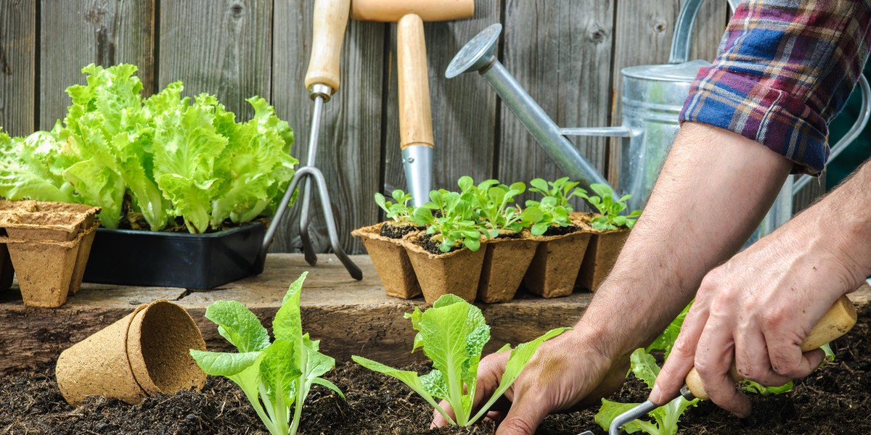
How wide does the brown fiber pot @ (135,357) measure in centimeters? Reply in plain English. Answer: I'd put it at 6.7 centimeters.
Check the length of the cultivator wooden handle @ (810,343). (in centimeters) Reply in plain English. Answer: 13.2 centimeters.
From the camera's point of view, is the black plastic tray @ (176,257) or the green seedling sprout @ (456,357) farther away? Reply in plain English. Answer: My answer is the black plastic tray.
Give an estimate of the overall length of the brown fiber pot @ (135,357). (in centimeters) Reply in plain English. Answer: It comes to about 12.8 centimeters.
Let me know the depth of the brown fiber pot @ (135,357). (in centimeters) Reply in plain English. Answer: The depth is 99.3 centimeters.
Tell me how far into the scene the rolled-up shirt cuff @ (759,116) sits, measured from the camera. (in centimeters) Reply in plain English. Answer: About 92.9 centimeters.
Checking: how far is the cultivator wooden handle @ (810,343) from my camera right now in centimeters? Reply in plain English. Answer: Its depth is about 83.6 centimeters.
